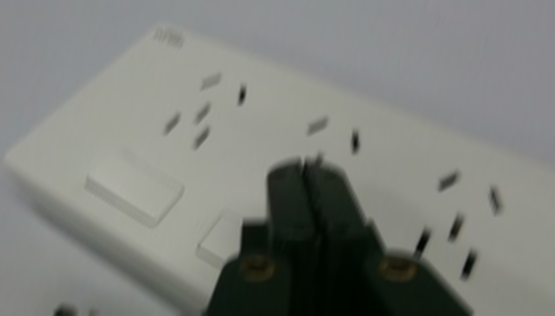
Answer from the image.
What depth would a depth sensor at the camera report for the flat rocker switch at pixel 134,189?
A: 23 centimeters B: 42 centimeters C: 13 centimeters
C: 13 centimeters
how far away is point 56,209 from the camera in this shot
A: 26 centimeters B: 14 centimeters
B: 14 centimeters
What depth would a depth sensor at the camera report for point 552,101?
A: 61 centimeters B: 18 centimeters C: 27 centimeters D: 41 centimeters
B: 18 centimeters
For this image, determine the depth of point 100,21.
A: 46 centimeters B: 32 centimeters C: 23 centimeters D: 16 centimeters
C: 23 centimeters
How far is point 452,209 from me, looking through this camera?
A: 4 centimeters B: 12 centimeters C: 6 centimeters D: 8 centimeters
B: 12 centimeters
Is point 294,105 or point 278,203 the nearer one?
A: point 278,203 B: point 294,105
A: point 278,203
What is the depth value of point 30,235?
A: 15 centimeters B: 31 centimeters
A: 15 centimeters
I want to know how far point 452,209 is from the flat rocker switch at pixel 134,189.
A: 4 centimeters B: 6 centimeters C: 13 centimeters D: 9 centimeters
D: 9 centimeters
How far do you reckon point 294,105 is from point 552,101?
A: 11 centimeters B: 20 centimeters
A: 11 centimeters
